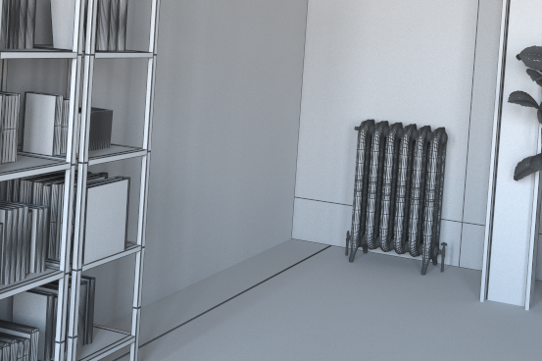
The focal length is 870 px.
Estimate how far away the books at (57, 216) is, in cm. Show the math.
Opposite edges: (58, 174), (58, 259)
Actual size ≈ 35.9 cm
Apparent size = 259 − 174 = 85 px
Depth = focal length × actual size / apparent size = 870 × 35.9 / 85 = 367.4 cm
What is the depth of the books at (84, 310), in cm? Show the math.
Opposite edges: (87, 276), (84, 345)
Actual size ≈ 29.5 cm
Apparent size = √((87 − 84)² + (345 − 276)²) = 69 px
Depth = focal length × actual size / apparent size = 870 × 29.5 / 69 = 372.0 cm
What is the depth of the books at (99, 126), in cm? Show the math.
Opposite edges: (100, 108), (98, 150)
Actual size ≈ 18.2 cm
Apparent size = √((100 − 98)² + (150 − 108)²) = 42 px
Depth = focal length × actual size / apparent size = 870 × 18.2 / 42 = 377.0 cm
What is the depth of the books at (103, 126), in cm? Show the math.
Opposite edges: (102, 108), (102, 149)
Actual size ≈ 17.6 cm
Apparent size = 149 − 108 = 41 px
Depth = focal length × actual size / apparent size = 870 × 17.6 / 41 = 373.5 cm
